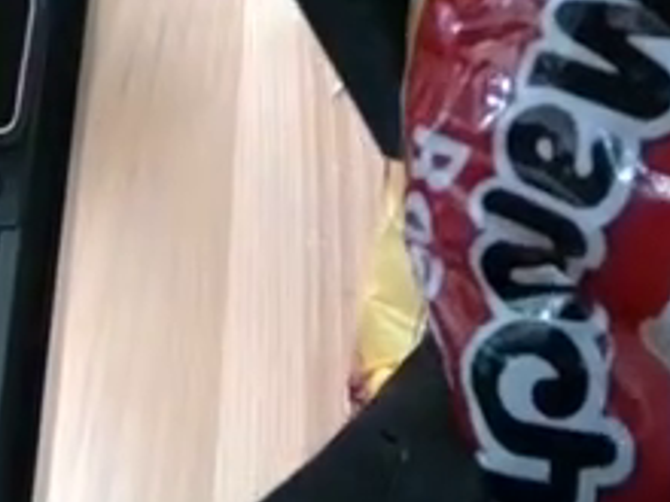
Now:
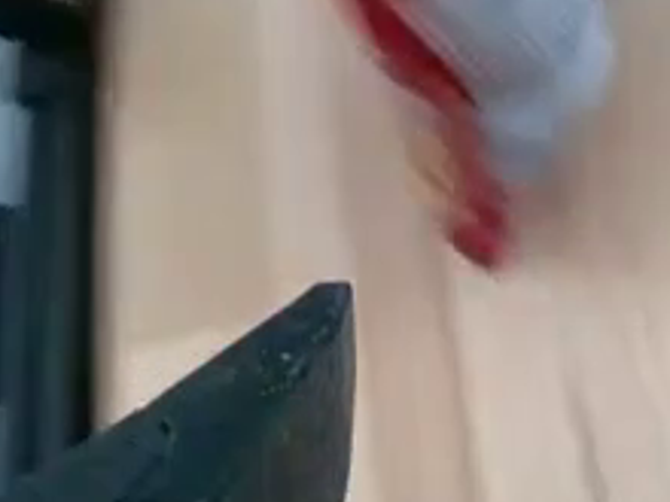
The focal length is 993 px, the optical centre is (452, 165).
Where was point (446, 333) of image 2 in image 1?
out of view
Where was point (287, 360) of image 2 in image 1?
on the gripper
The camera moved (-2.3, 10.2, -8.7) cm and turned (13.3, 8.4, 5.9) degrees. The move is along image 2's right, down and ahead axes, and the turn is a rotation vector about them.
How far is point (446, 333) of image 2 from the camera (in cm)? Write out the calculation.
Same point in image 1: out of view, so can't triangulate
Depth by eye: about 25.0 cm
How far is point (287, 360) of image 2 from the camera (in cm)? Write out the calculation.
Same point in image 1: it moves with the camera, so can't triangulate
Depth by eye: about 8.4 cm
